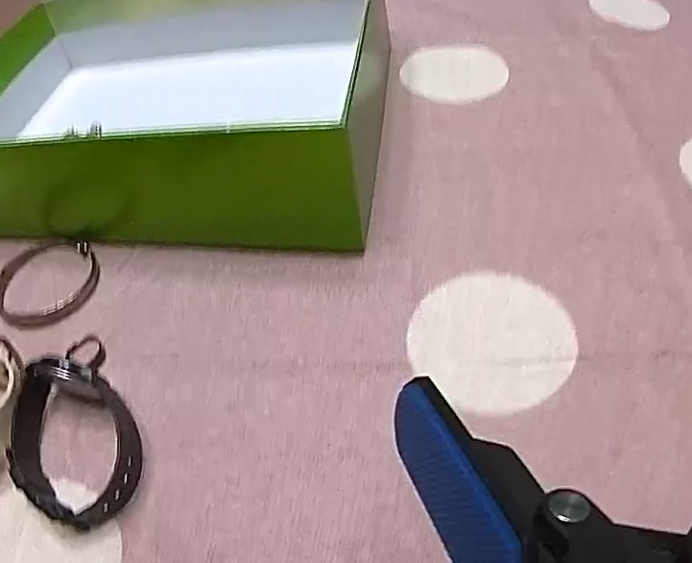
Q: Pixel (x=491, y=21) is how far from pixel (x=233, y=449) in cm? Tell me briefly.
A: The distance is about 35.5 cm.
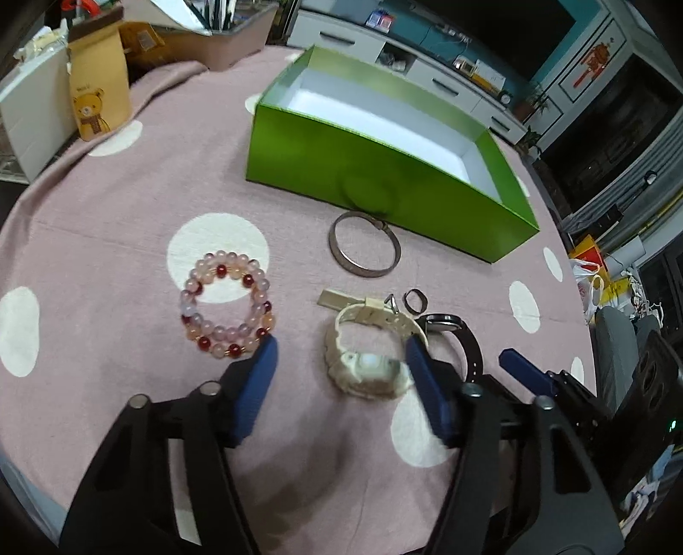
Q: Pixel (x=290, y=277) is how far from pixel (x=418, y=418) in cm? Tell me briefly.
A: The distance is about 13.5 cm.
